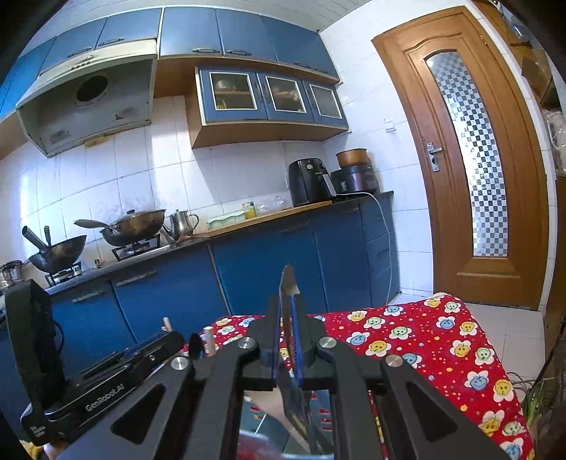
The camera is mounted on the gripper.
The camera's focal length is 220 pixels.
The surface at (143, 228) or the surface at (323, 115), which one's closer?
surface at (143, 228)

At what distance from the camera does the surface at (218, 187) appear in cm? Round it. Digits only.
123

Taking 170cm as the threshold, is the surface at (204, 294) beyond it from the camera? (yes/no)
No

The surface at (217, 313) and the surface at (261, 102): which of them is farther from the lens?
surface at (261, 102)

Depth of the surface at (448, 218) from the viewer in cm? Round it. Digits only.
104

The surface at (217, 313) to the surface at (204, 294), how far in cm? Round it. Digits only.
9

